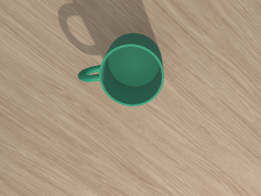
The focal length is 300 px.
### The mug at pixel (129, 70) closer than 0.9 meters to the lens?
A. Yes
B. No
A. Yes

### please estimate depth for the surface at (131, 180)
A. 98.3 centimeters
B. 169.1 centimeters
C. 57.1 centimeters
C. 57.1 centimeters

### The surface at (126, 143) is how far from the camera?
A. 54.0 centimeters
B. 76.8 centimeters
A. 54.0 centimeters

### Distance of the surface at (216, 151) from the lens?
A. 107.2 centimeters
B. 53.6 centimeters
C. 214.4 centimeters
B. 53.6 centimeters

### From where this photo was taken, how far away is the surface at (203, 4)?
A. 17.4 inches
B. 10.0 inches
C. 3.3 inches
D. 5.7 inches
A. 17.4 inches

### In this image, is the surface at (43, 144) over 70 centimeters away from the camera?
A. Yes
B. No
B. No

